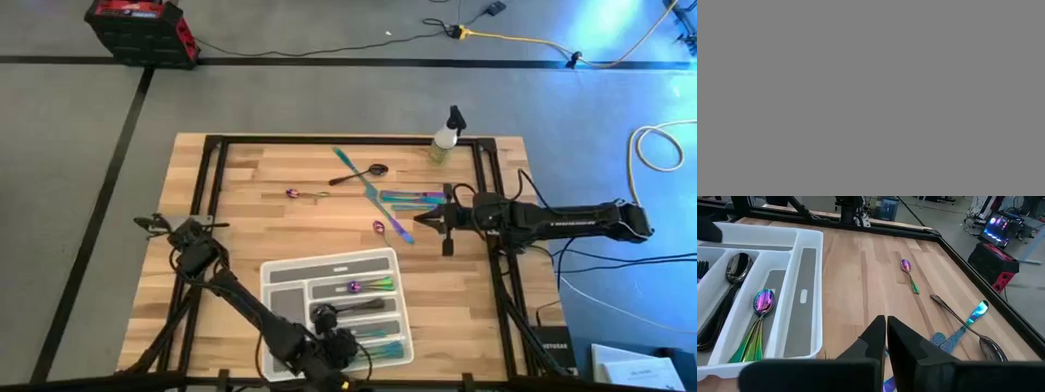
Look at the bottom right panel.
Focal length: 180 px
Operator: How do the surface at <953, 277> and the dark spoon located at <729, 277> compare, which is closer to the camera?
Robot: The dark spoon located at <729, 277>.
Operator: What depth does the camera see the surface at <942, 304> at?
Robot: About 386 millimeters.
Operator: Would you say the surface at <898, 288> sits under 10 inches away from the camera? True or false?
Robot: False.
